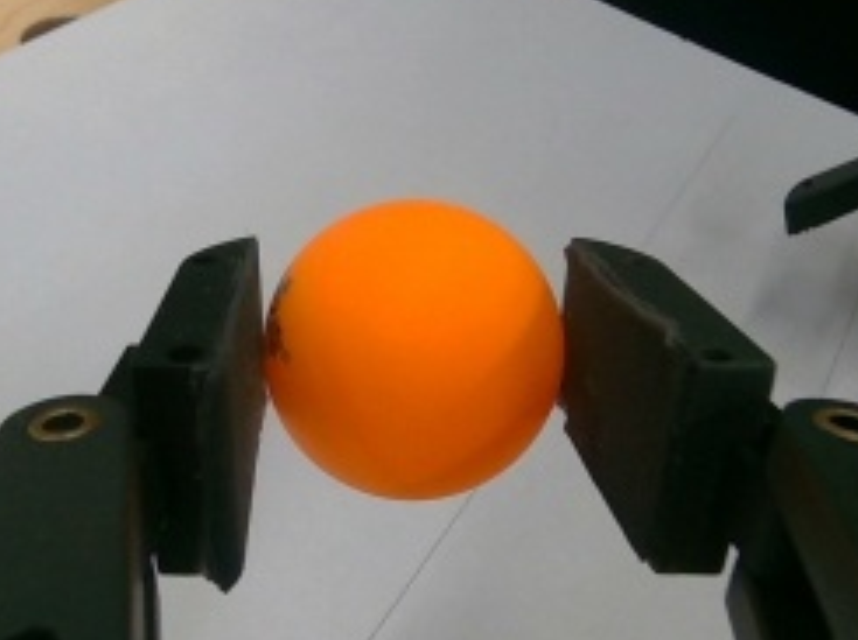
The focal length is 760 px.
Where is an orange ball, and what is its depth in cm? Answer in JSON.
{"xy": [411, 316], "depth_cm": 10.4}
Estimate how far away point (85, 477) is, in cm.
6.9
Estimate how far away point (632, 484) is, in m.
0.094
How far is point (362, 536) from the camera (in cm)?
24.1
